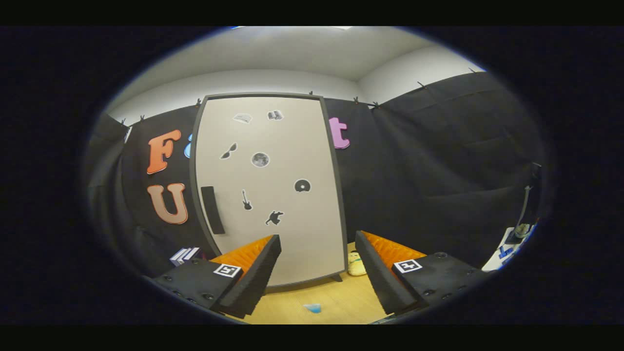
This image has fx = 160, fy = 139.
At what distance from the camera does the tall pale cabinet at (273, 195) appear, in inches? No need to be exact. ~15 inches
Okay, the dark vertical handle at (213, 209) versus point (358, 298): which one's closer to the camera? the dark vertical handle at (213, 209)
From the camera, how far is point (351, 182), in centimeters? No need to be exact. ~109 centimeters
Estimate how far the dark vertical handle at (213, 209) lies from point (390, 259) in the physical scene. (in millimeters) ~334 millimeters
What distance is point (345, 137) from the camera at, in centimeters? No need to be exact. ~109 centimeters
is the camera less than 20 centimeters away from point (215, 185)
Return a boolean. false
